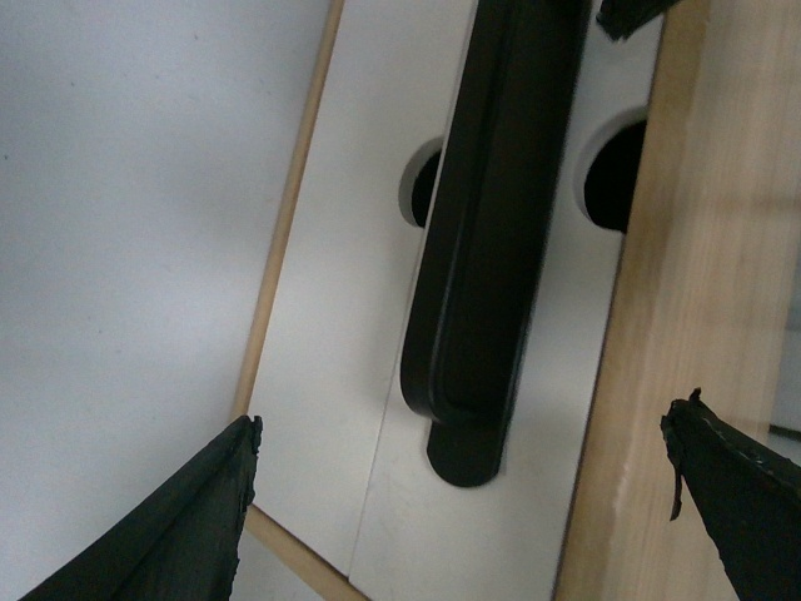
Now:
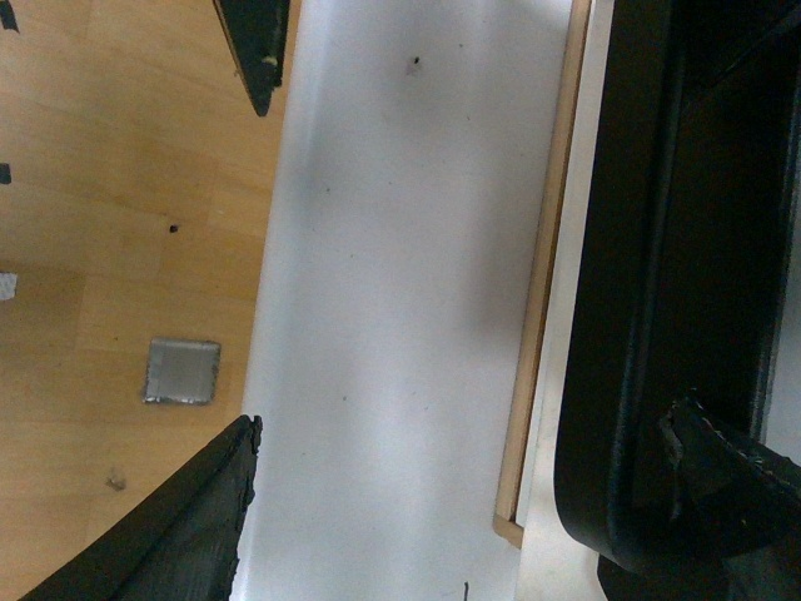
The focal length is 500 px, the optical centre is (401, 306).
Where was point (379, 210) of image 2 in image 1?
[78, 127]
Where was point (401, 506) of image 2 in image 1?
[87, 468]
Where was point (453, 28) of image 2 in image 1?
out of view
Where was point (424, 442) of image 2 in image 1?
[127, 398]
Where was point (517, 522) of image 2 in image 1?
hidden
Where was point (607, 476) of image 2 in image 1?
on the gripper
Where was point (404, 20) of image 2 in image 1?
out of view
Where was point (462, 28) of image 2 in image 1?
out of view
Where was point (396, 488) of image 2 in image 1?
[80, 447]
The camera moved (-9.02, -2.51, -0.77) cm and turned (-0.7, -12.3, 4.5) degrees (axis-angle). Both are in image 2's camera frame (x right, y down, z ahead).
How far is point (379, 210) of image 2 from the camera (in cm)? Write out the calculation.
Same point in image 1: (78, 127)
Lens distortion: small
Corrected for the turn = (78, 127) rotated by (0.7, 12.3, -4.5) degrees = (201, 159)
Disparity in x = 201 - 379 = -178 px
Pixels from centre = 201 - 401 = -200 px
Depth = (focal length · move right - pixels from centre · move ahead) / disparity = (500 · (-9.02) - (-200) · (-0.77)) / (-178) = (-4510 - 154) / (-178) = -4664 / (-178) = 26.2 cm
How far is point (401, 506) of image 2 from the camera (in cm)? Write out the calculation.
Same point in image 1: (87, 468)
Lens distortion: small
Corrected for the turn = (87, 468) rotated by (0.7, 12.3, -4.5) degrees = (233, 464)
Disparity in x = 233 - 401 = -168 px
Pixels from centre = 233 - 401 = -168 px
Depth = (focal length · move right - pixels from centre · move ahead) / disparity = (500 · (-9.02) - (-168) · (-0.77)) / (-168) = (-4510 - 129.36) / (-168) = -4639.36 / (-168) = 27.6 cm
